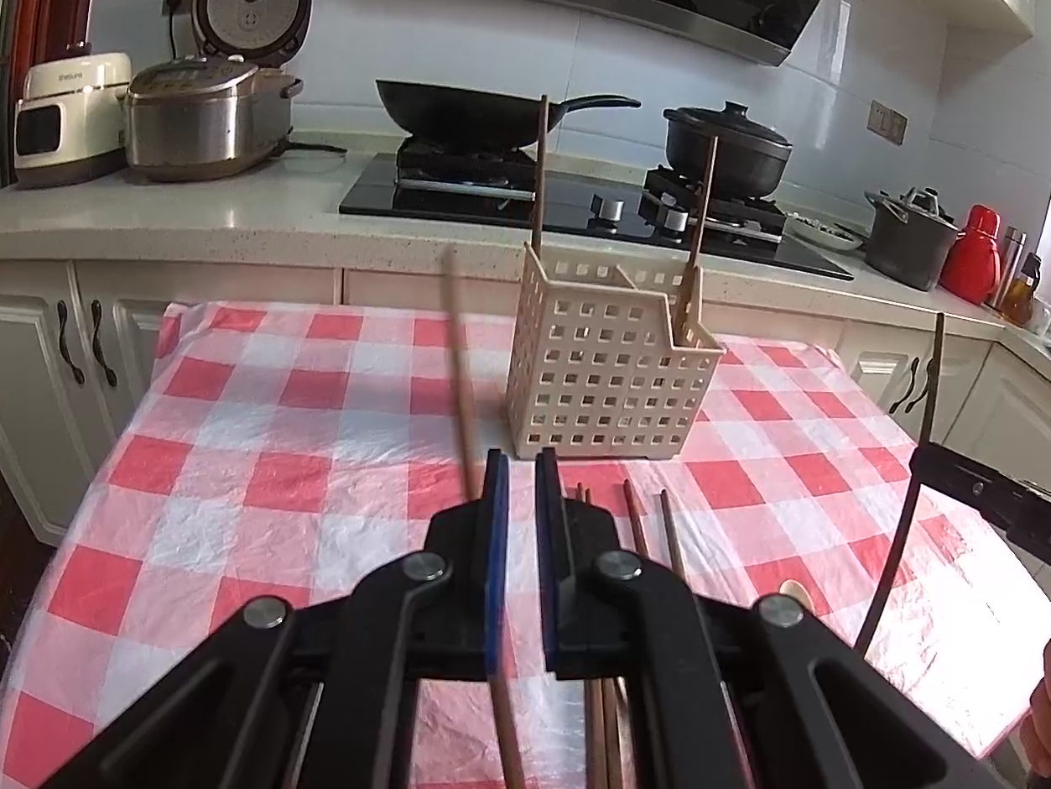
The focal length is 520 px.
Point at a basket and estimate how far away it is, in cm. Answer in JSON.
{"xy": [600, 379], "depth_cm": 36.0}
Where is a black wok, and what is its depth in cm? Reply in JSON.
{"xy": [442, 114], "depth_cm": 67.3}
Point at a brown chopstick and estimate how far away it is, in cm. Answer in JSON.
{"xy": [465, 421], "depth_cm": 41.5}
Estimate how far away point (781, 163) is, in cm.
77.7
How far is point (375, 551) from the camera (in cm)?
28.7
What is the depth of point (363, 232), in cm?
51.9
